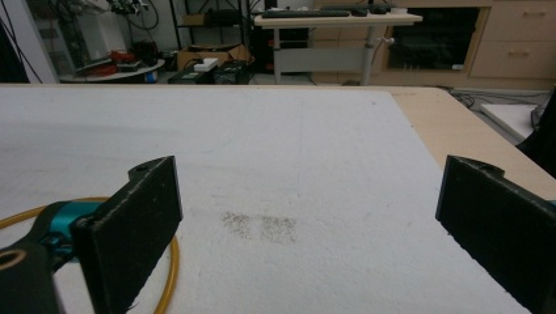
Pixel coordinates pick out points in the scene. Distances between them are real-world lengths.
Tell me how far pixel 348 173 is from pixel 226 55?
2.408 m

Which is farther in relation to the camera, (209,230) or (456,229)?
(209,230)

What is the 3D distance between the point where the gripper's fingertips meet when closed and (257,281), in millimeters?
79

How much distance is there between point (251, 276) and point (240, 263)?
11 mm

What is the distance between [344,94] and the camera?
417 millimetres

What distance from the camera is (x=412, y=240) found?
0.588 feet

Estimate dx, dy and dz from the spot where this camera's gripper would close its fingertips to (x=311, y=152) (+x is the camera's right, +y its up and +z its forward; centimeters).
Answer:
(2.4, 1.1, 16.4)

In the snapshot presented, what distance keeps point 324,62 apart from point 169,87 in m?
1.564

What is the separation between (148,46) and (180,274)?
3.288 m

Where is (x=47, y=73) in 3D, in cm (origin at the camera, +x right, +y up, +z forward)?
(-155.9, 56.2, 191.7)

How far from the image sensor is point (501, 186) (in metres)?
0.074

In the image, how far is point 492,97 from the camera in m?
2.203

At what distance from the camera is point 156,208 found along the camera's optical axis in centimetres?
7.9

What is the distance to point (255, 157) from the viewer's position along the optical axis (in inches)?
10.62

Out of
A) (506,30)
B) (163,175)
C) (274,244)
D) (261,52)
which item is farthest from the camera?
(261,52)

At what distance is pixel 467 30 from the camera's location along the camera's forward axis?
219.9cm

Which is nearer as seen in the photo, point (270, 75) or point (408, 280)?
point (408, 280)

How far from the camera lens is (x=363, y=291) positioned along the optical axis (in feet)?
0.494

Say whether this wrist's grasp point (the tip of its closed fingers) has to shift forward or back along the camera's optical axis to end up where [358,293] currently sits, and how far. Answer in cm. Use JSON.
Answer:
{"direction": "forward", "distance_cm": 3.7}

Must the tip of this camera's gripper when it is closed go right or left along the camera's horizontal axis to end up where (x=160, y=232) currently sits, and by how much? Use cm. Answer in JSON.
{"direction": "left", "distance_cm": 4.2}

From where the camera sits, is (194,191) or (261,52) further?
(261,52)

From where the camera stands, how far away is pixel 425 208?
0.204 m

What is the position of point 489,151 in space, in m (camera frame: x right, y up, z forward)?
(0.227, 0.006, 0.303)

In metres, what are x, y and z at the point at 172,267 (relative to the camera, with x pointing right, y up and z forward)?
(-0.060, -0.064, 0.162)

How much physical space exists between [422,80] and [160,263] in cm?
270.1

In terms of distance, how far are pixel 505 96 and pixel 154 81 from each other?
10.065 feet

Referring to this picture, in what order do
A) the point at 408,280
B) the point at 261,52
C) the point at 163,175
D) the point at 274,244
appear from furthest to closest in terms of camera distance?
the point at 261,52, the point at 274,244, the point at 408,280, the point at 163,175
